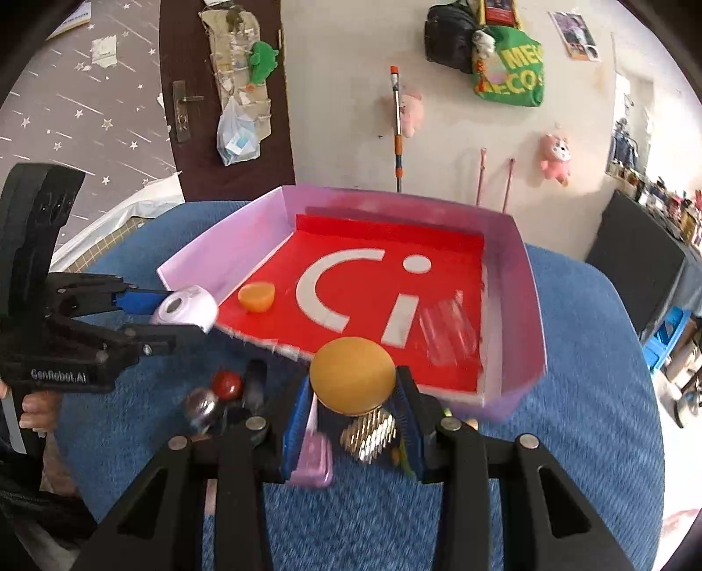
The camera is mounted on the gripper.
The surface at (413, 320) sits 24 centimetres from the camera.
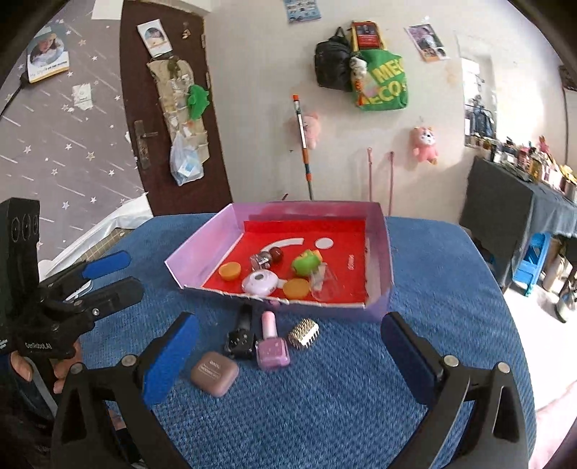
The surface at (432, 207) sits 132 centimetres from the camera.
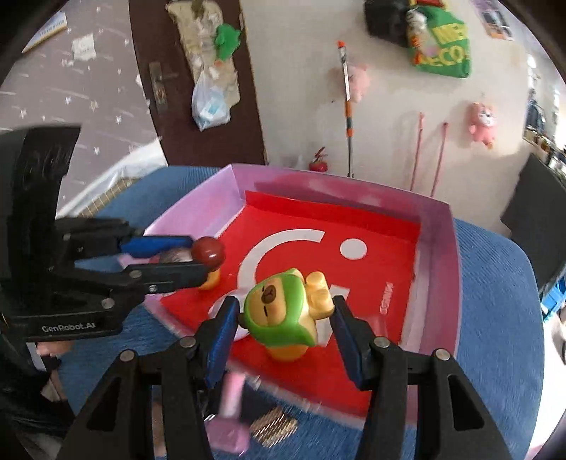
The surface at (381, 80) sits 82 centimetres from the camera.
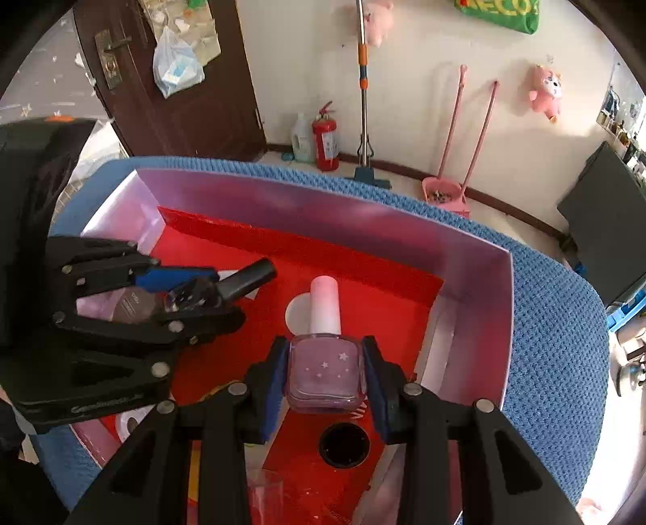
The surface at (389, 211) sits 12 centimetres from the camera.
